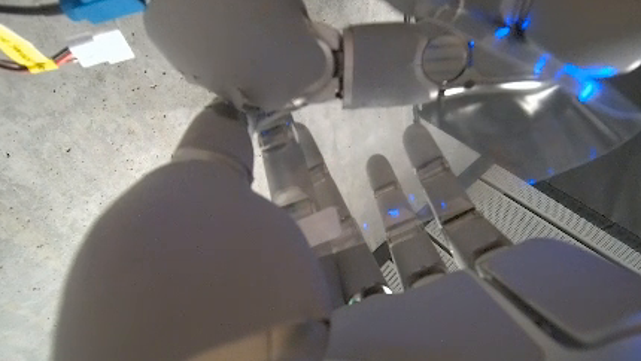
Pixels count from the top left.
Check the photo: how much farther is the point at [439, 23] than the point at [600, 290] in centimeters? Roughly 4.3 cm.
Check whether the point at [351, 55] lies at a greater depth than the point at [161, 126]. Nope.
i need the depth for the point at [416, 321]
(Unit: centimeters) Roughly 6.2 cm.
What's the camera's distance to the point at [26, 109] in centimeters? Roughly 59.2 cm.
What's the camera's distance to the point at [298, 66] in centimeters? Roughly 10.8 cm.
